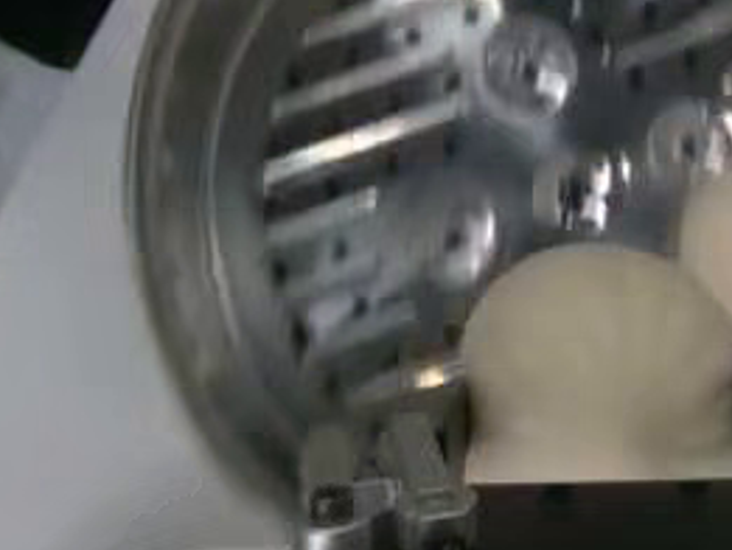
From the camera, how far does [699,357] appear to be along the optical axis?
219mm

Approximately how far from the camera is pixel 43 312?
1.759 ft

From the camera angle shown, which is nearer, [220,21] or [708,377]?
[708,377]

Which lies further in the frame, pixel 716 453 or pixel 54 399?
pixel 54 399

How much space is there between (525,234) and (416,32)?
0.092 m

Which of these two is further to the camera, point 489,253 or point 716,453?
point 489,253

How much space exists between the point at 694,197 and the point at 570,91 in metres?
0.066

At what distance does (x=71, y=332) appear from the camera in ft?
1.753

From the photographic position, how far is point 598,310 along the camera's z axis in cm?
22.3

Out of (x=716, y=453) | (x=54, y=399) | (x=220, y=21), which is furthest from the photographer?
(x=54, y=399)

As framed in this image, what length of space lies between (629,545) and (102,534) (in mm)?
430

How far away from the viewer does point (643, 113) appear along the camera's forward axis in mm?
359

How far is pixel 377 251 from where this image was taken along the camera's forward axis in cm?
37.1

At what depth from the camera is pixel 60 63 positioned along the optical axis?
3.529 ft

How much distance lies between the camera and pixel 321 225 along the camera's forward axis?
14.68 inches

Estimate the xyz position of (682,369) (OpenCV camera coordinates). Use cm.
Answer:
(7.7, 2.4, 21.8)

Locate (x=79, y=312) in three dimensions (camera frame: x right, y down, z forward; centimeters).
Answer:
(-14.5, 1.8, 53.4)

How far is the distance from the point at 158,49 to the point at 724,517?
23.3cm

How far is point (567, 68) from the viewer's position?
36.4 cm

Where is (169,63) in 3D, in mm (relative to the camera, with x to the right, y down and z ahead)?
(-61, -68, 313)

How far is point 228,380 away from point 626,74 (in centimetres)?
19.1

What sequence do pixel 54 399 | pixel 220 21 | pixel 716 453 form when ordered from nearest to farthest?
1. pixel 716 453
2. pixel 220 21
3. pixel 54 399

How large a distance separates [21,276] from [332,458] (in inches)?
15.75
